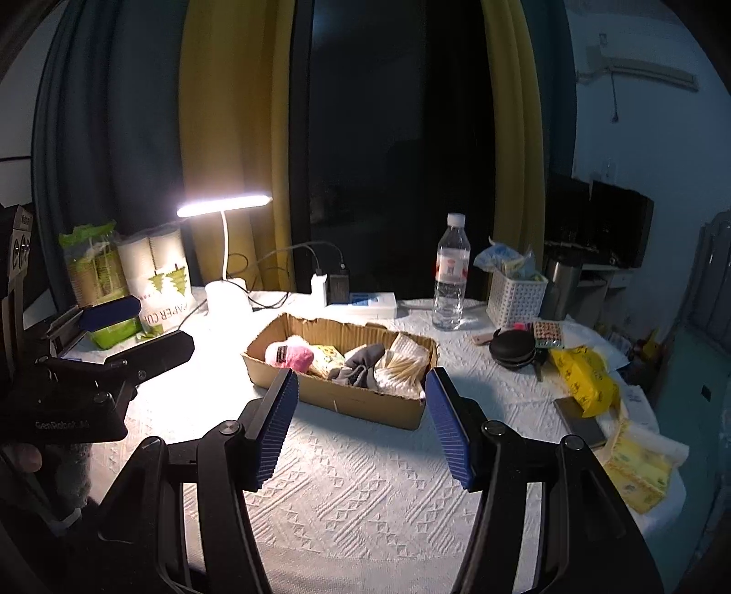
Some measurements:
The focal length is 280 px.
Tell me the distance from the viewpoint to the surface at (437, 70).
Answer:
Approximately 77.9 cm.
Give the depth of the surface at (298, 518) relative to the camera.
Answer:
Approximately 22.2 cm.
Camera distance of the surface at (161, 234)?
Answer:
Approximately 44.4 cm.
Which has the lower depth value, the surface at (420, 524) or the surface at (392, 256)?
Answer:
The surface at (420, 524).
distance from camera to the surface at (452, 277)?
Answer:
Approximately 48.8 cm.
Camera distance of the surface at (333, 113)?
Answer:
Approximately 78.3 cm.
